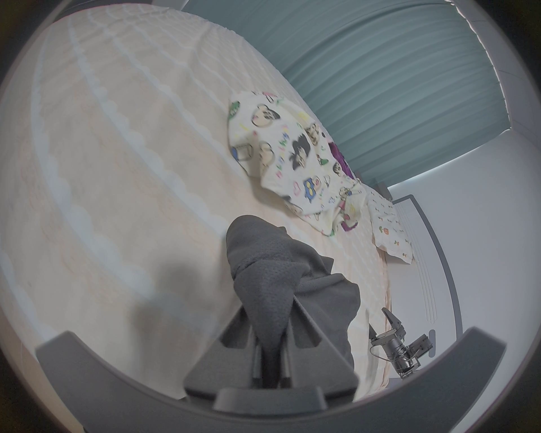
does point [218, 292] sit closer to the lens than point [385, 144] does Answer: Yes.
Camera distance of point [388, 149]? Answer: Approximately 1.167 metres.
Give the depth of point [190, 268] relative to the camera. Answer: Approximately 0.102 metres.
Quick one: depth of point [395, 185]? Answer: Approximately 1.320 metres.
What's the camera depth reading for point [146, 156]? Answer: Approximately 0.099 metres.
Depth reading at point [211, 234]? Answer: Approximately 0.126 metres.
